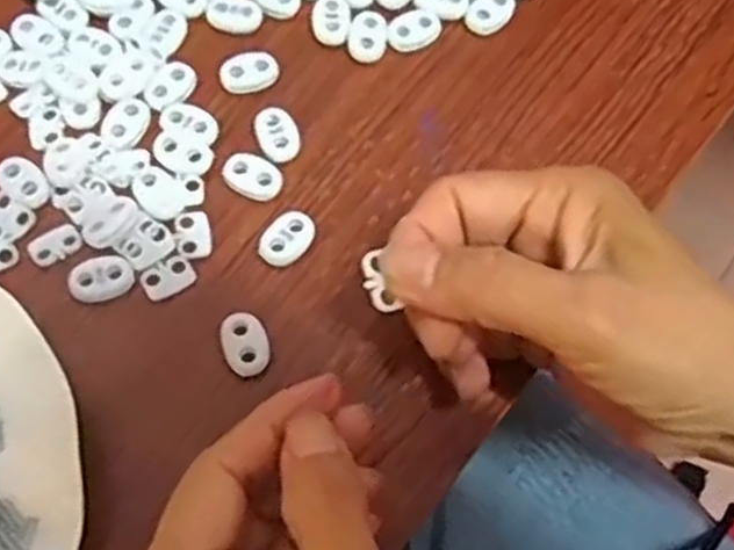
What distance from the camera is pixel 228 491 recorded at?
235 mm

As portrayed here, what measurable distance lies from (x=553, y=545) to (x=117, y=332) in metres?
0.220

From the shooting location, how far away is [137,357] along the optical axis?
305 millimetres

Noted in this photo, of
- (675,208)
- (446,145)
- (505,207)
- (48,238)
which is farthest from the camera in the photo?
(675,208)

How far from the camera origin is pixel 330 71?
0.362m

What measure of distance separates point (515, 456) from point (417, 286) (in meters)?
0.176

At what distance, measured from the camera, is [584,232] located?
26.7 centimetres

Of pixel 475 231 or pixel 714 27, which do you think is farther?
pixel 714 27

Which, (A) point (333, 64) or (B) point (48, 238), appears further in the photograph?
(A) point (333, 64)

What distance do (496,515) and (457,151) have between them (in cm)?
17.2

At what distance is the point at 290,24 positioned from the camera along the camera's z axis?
1.214 feet

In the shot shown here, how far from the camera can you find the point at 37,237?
32.0cm

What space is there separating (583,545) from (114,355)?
226mm

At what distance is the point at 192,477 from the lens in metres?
0.235

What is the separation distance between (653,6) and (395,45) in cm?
11.3

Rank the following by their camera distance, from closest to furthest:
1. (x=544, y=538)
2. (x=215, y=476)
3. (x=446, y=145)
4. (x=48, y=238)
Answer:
(x=215, y=476), (x=48, y=238), (x=446, y=145), (x=544, y=538)

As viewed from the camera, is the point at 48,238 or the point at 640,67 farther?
the point at 640,67

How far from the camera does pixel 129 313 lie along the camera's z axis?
0.312 metres

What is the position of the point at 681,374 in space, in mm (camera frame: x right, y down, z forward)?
(86, 27, 248)

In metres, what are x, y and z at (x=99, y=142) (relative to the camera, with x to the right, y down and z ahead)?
(-0.101, -0.050, 0.336)

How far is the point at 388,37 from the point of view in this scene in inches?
14.41

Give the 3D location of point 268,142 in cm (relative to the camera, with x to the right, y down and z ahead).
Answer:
(-3.7, -5.0, 34.1)
